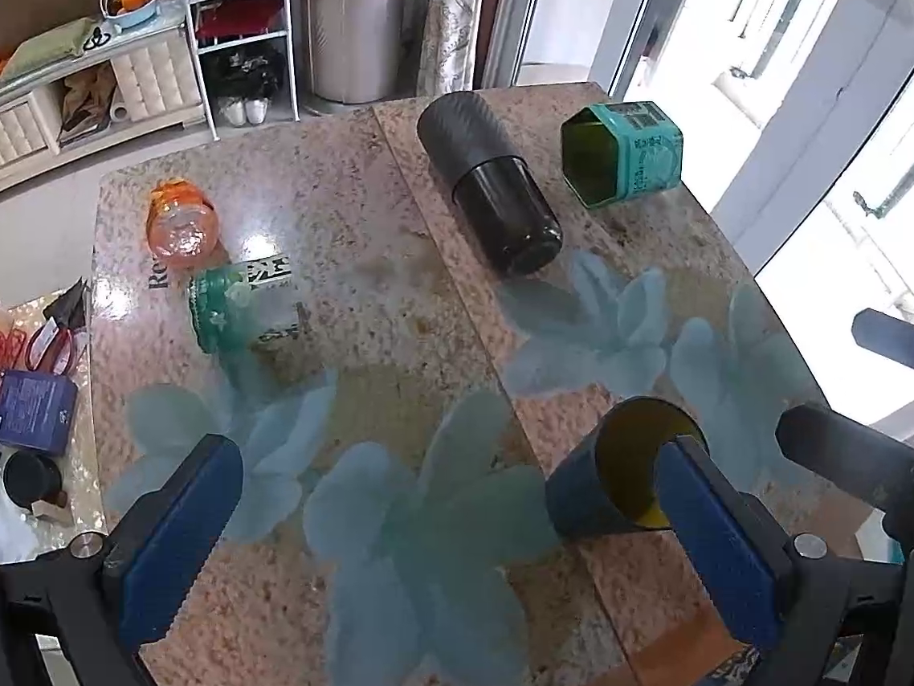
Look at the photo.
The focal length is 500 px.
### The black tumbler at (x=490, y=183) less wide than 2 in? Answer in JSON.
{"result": false}

